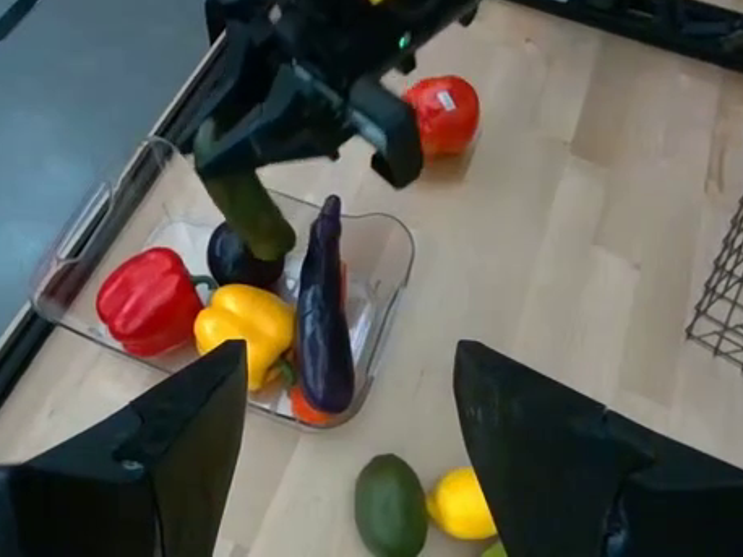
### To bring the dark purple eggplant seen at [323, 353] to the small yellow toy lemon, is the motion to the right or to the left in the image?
right

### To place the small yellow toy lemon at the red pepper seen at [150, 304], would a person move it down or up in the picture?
up

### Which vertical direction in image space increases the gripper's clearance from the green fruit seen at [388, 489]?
up

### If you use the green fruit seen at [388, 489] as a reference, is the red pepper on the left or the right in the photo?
left

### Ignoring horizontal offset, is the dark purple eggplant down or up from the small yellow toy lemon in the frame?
up

